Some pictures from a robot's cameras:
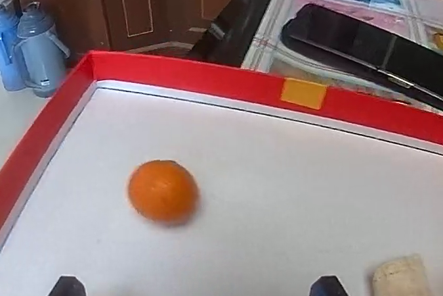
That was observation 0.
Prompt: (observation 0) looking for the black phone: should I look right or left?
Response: right

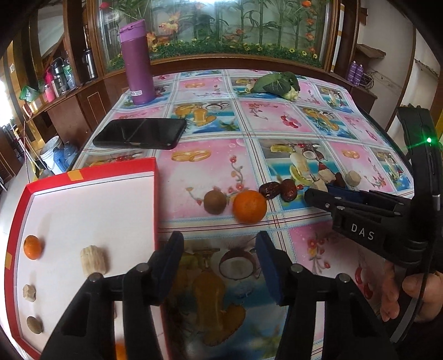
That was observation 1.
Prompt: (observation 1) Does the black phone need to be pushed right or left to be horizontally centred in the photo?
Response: right

